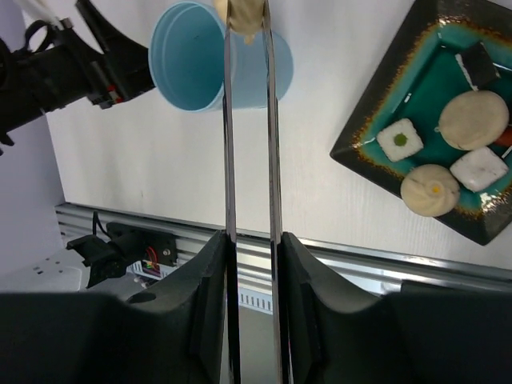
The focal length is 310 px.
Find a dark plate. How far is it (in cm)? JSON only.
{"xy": [418, 76], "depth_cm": 34.5}
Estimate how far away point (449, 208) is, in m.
0.339
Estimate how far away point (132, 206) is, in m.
0.657
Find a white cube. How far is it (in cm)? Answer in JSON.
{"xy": [478, 168], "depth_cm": 32.2}
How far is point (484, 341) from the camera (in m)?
0.030
